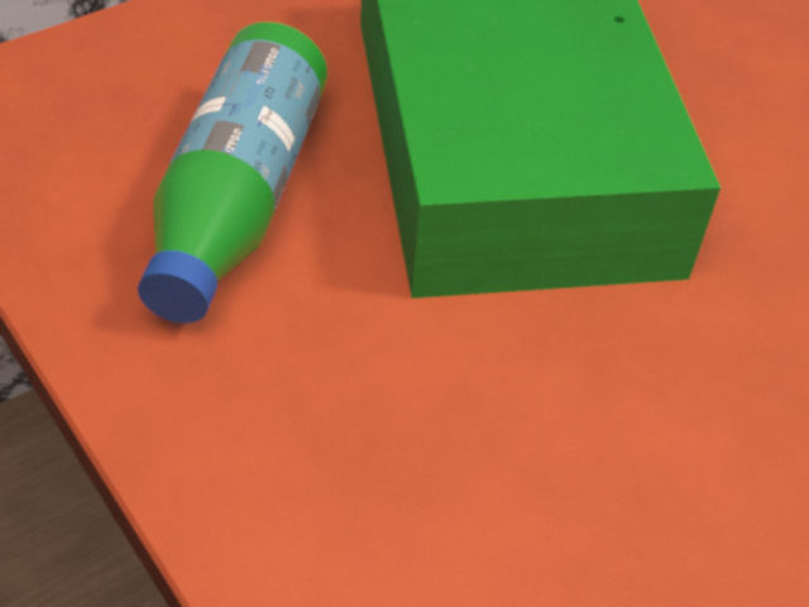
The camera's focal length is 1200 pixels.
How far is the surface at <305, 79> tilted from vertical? 35 deg
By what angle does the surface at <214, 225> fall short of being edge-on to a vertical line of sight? 53 deg
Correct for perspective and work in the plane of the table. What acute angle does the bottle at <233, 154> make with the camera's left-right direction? 78 deg
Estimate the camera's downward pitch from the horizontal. 49 deg
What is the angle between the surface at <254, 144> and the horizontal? 32 deg
